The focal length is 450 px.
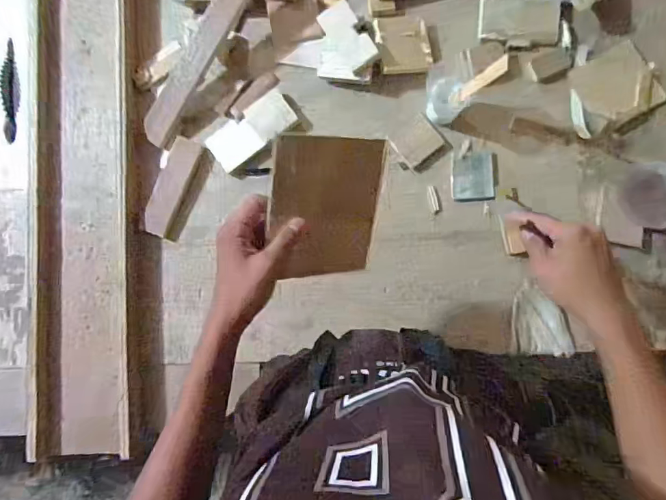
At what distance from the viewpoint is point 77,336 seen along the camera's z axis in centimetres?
70.7

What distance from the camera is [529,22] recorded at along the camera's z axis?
0.691m

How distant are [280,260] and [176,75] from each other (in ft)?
1.361

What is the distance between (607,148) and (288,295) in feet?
1.770

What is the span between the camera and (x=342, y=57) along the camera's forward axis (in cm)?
66.4

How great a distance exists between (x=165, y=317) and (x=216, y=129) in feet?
1.022

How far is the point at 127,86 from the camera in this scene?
27.97 inches

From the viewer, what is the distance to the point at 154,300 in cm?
71.0

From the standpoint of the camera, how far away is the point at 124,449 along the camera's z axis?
676mm

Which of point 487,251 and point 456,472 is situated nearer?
point 456,472

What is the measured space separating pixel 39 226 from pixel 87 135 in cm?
16.3

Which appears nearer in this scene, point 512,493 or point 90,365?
point 512,493

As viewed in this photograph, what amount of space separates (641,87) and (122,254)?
0.835m

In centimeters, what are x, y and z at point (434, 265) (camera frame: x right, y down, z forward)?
(15.5, 2.3, 69.0)

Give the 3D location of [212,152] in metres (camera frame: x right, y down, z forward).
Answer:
(-0.194, -0.156, 0.708)

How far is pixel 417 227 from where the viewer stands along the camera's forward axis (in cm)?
69.1

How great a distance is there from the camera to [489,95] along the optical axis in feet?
2.283

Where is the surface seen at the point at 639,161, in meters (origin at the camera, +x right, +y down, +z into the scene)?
(0.465, -0.135, 0.685)

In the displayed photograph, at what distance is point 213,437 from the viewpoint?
41.6 cm

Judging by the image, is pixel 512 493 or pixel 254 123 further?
pixel 254 123

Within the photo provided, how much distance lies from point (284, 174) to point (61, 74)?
1.722 feet
